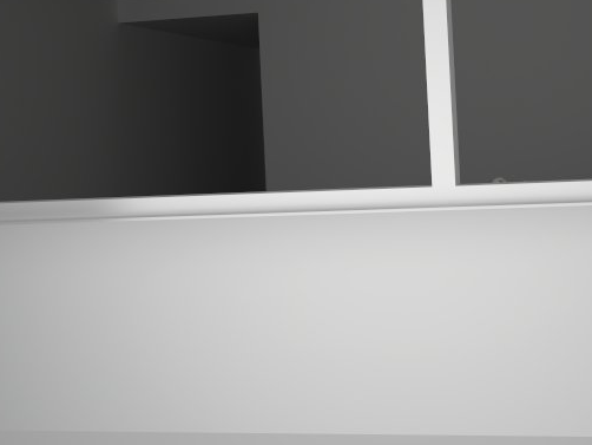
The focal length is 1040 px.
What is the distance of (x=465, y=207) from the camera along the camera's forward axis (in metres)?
3.47

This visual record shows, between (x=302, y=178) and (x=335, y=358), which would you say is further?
(x=302, y=178)

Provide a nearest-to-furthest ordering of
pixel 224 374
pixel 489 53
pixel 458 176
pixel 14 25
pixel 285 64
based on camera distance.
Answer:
pixel 458 176 < pixel 224 374 < pixel 14 25 < pixel 489 53 < pixel 285 64

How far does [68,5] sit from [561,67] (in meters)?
4.32

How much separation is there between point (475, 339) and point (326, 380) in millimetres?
596

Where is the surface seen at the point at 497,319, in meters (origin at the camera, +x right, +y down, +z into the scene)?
(0.73, 0.35, 3.79)

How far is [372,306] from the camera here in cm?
393

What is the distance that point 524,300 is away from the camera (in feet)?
12.3

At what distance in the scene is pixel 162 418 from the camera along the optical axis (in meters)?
4.22

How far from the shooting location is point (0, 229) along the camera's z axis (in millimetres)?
4358

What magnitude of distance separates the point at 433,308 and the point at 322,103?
18.9 feet

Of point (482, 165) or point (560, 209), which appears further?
point (482, 165)

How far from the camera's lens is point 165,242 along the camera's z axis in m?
4.15

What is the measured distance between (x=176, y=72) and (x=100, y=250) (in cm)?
723

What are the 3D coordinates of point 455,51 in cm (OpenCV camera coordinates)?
(141, -151, 904)

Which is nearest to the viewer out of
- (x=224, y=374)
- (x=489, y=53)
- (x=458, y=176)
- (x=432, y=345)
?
(x=458, y=176)

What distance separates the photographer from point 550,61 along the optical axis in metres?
8.80

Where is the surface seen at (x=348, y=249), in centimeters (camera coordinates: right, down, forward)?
(20, 10, 393)

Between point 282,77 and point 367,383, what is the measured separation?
19.4 feet

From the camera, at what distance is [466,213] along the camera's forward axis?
3.78 meters

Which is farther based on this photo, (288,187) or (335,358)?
(288,187)

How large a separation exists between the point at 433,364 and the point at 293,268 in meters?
0.64

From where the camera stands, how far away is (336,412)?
4.01 metres
